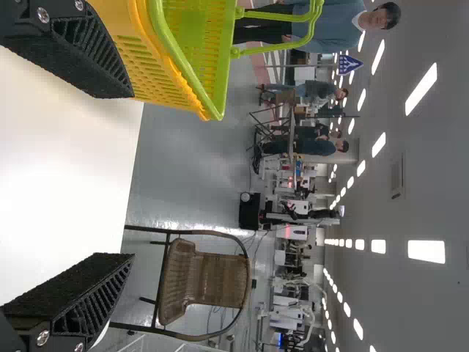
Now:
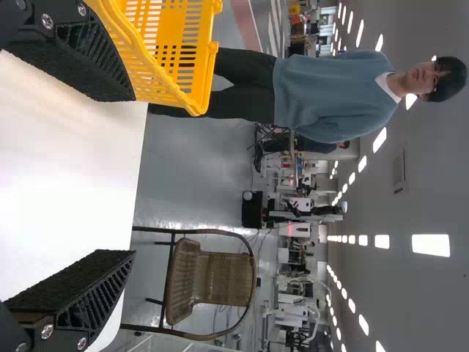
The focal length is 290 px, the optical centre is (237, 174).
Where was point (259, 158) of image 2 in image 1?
[257, 160]
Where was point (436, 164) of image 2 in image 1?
[434, 171]
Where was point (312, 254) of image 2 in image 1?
[309, 257]
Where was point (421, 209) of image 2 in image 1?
[417, 215]
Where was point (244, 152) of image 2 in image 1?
[243, 154]
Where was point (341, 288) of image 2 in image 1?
[337, 292]
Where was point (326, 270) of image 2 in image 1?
[322, 273]
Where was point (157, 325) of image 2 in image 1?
[150, 324]
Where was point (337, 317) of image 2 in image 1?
[332, 320]
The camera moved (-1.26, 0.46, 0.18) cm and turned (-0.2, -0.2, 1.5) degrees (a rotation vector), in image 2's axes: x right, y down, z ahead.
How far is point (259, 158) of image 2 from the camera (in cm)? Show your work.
In image 1: (257, 160)
Lens distortion: small
Corrected for the turn = (257, 160) rotated by (0.2, 0.2, -1.5) degrees = (258, 158)
Disparity in x = 258 - 259 = -1 px, too small to triangulate
Depth by eye: about 562.1 cm
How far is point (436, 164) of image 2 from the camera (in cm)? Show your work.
In image 1: (434, 171)
Lens distortion: small
Corrected for the turn = (434, 171) rotated by (0.2, 0.2, -1.5) degrees = (435, 165)
Disparity in x = 435 - 436 = -1 px, too small to triangulate
Depth by eye: about 386.1 cm
